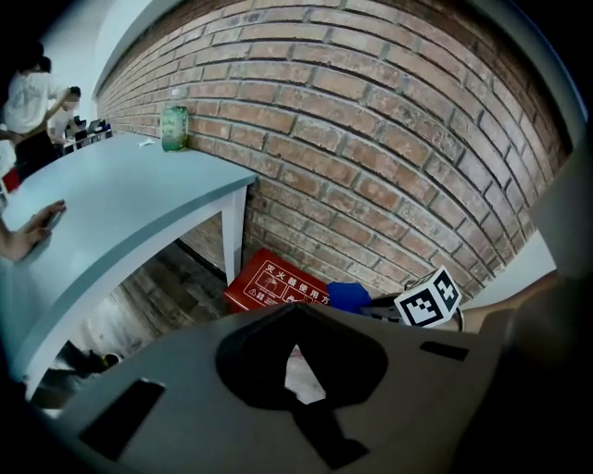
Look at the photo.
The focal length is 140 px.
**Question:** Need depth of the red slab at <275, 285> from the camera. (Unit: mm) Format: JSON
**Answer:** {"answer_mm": 386}

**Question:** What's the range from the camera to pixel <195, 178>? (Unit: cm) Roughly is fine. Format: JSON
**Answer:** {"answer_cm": 26}

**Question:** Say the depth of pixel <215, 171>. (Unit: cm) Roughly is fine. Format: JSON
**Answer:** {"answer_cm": 31}

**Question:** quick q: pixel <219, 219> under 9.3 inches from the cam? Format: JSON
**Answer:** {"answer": false}

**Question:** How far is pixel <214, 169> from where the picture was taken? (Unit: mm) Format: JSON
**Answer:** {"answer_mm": 313}

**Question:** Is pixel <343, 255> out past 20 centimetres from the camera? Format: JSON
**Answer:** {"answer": true}

